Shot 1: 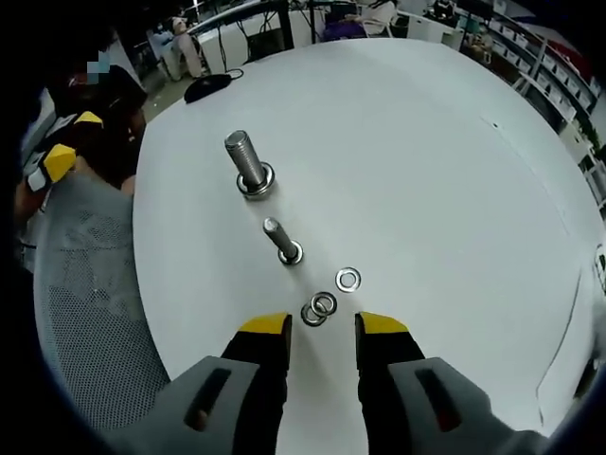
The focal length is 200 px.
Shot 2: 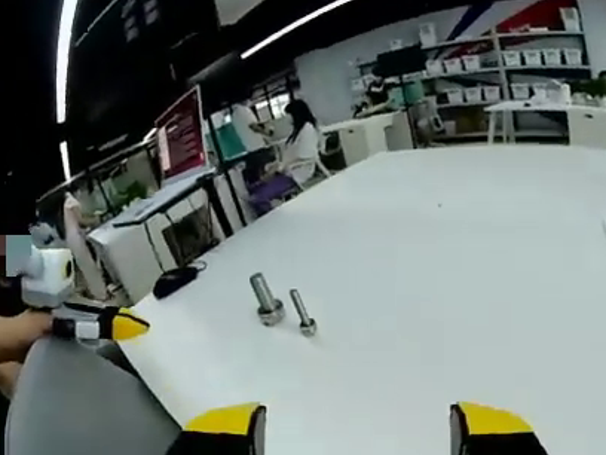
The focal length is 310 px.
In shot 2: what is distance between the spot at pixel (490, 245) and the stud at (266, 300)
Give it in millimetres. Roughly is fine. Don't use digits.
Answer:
three hundred twenty-one millimetres
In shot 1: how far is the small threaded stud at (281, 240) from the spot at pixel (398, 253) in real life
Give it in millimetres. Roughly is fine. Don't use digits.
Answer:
ninety-five millimetres
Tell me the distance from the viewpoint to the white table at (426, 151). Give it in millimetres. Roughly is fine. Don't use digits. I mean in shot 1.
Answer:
one hundred ninety-two millimetres
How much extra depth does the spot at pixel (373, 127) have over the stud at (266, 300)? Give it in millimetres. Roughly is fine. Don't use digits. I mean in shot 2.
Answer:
three thousand three hundred sixty-nine millimetres
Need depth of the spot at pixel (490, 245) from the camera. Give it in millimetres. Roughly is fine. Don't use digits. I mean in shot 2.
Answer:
three hundred ninety millimetres
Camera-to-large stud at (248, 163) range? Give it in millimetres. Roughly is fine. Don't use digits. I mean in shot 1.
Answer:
one hundred forty-six millimetres
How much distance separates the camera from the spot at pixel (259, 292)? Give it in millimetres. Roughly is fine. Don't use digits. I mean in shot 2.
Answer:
three hundred eighty-nine millimetres
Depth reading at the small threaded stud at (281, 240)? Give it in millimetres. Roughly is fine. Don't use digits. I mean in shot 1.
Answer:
one hundred nineteen millimetres
